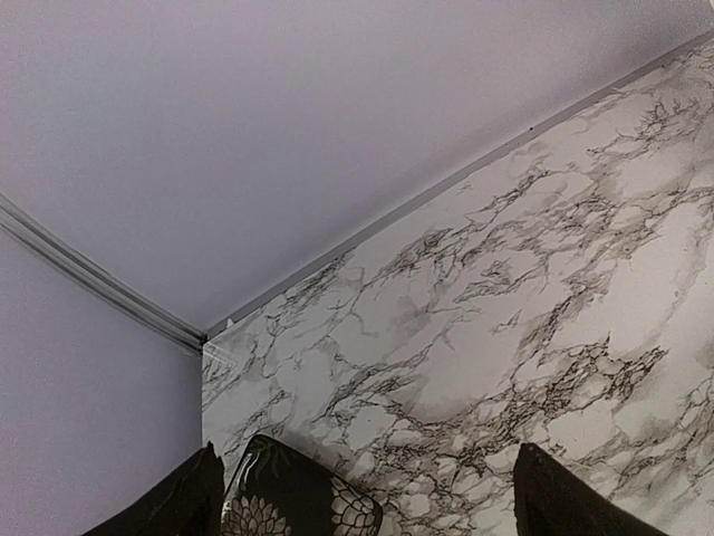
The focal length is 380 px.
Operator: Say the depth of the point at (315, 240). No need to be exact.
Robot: 22 inches
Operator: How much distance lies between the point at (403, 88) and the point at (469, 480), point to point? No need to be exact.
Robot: 17 inches
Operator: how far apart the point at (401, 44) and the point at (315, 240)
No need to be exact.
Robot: 12 inches
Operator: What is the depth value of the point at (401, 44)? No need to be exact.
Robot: 15 inches
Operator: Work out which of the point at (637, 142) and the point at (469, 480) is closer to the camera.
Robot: The point at (469, 480)
